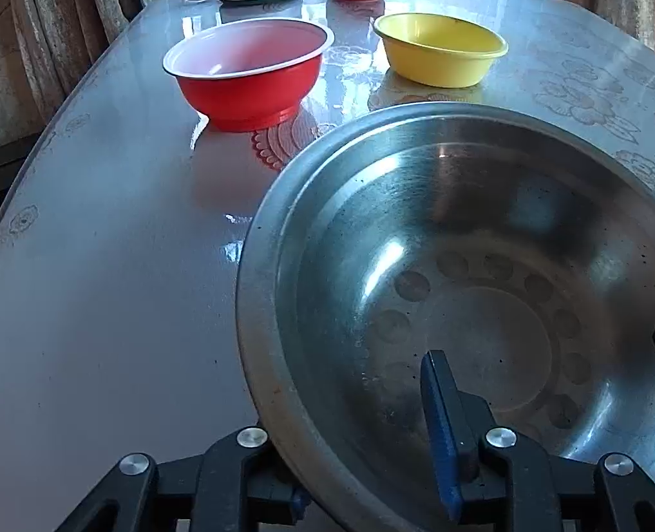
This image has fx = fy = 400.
lens-to-table located at (106, 272) distance ... 17.9 cm
proximity winner pixel (433, 183) vs pixel (627, 146) ... pixel (433, 183)
farther-by pixel (391, 98) vs the steel bowl located at (493, 297) ... 12.3 cm
farther from camera (pixel (491, 494) vs pixel (42, 247)) ... pixel (42, 247)
